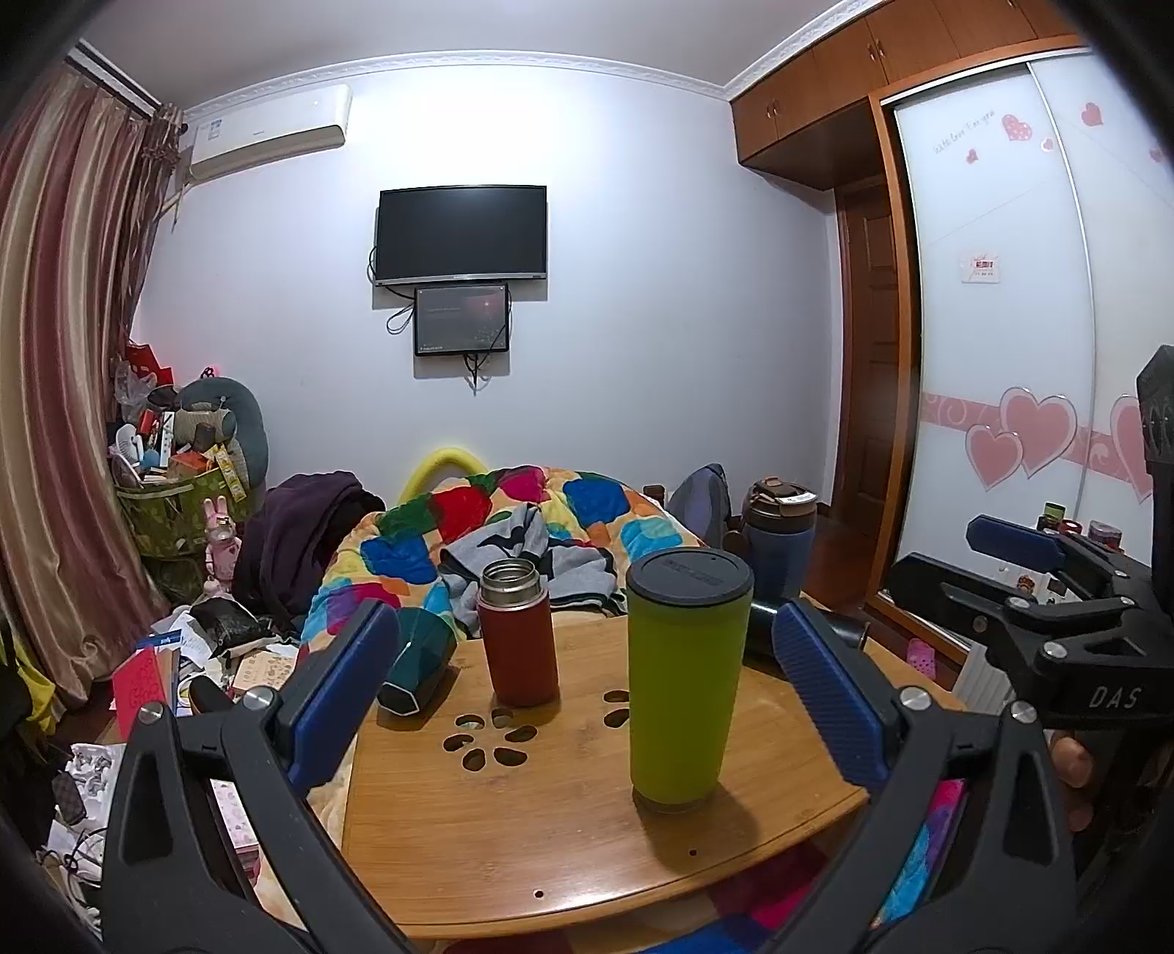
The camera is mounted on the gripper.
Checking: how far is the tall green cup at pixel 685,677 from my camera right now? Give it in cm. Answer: I'd estimate 21 centimetres.
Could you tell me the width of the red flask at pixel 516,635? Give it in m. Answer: It measures about 0.06 metres.
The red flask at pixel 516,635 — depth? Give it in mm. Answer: Depth: 340 millimetres.
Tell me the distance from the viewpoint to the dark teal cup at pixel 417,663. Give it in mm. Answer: Around 349 millimetres.
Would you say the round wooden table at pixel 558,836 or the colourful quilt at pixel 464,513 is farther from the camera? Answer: I'd go with the colourful quilt.
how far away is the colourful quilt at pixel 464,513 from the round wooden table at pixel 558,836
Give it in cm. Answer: roughly 82 centimetres
